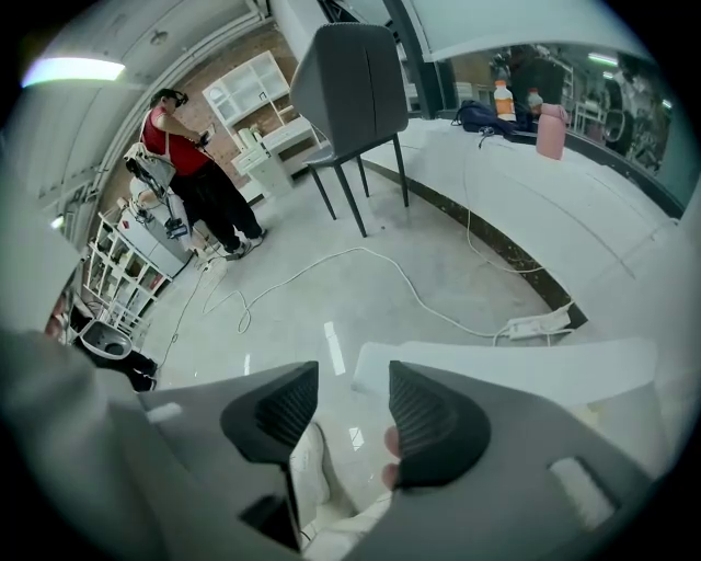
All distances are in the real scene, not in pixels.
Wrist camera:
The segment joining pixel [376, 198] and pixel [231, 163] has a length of 268.2 cm.
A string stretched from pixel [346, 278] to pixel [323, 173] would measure 203.1 cm.
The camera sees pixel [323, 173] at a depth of 206.3 cm.
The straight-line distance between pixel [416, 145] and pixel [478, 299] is 77.4 cm.
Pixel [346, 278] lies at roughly 72.9 cm from the camera.
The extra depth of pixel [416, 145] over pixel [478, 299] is 19.6 cm.
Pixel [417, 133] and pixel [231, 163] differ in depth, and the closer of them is pixel [417, 133].
